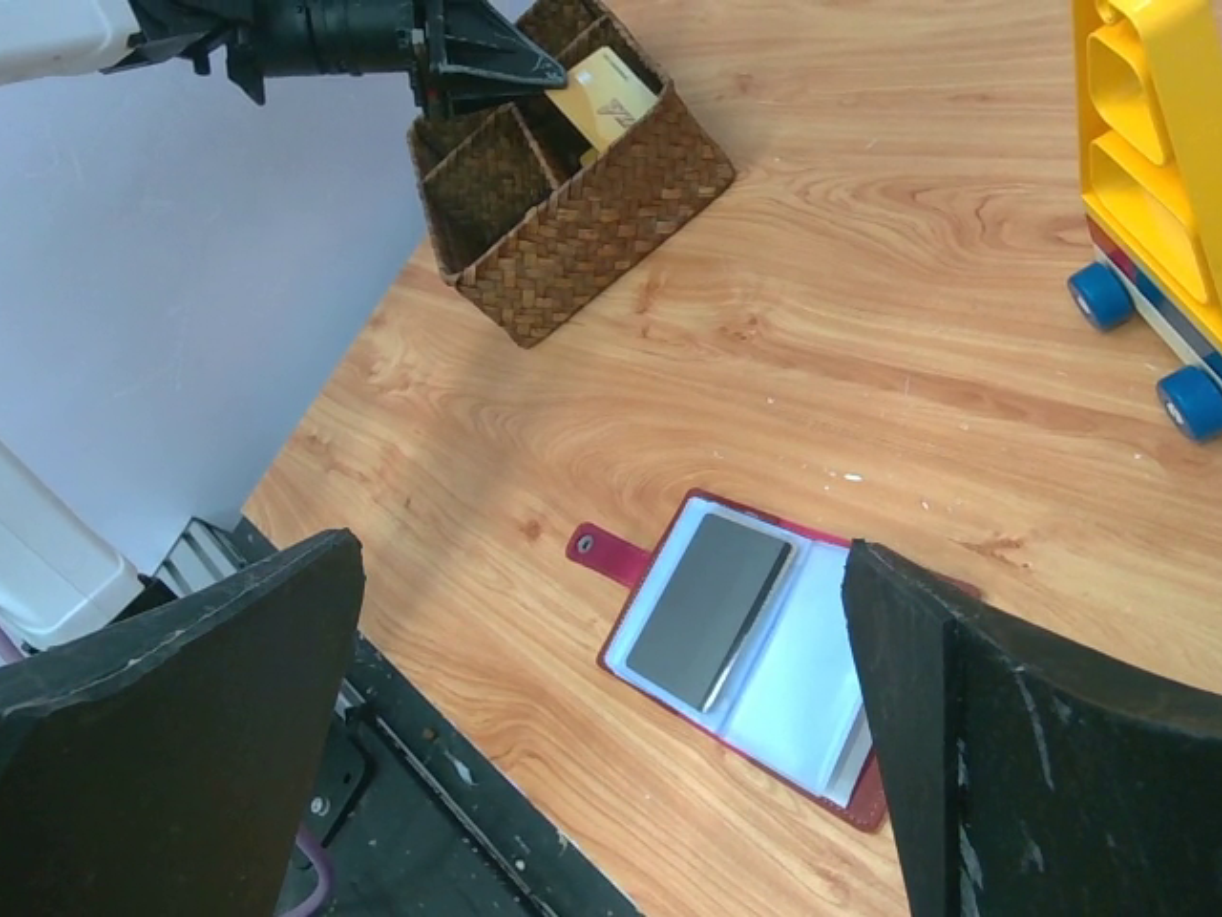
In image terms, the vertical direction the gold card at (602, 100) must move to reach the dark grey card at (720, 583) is down.
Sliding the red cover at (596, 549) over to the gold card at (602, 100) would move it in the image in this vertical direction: up.
